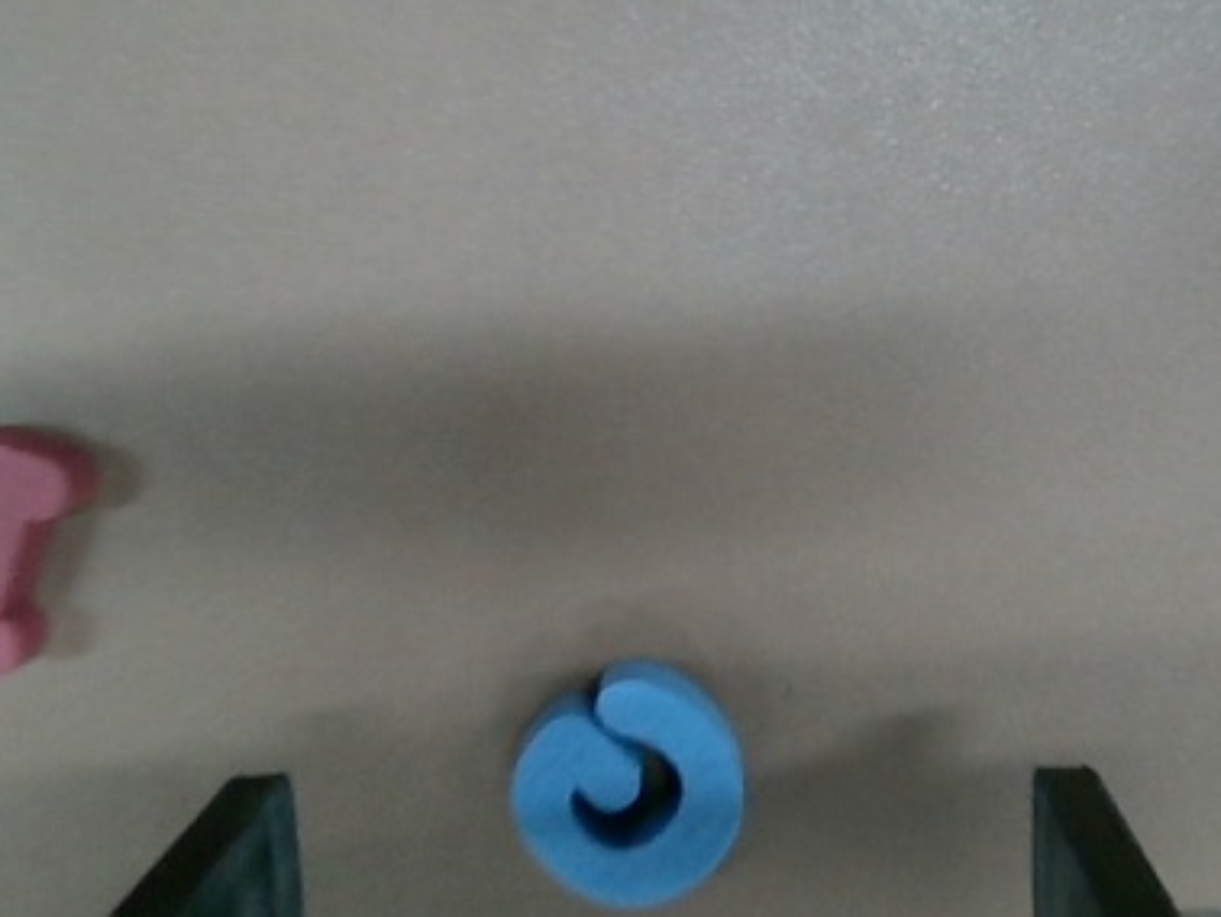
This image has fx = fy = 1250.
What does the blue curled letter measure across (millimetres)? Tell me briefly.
Close to 33 mm.
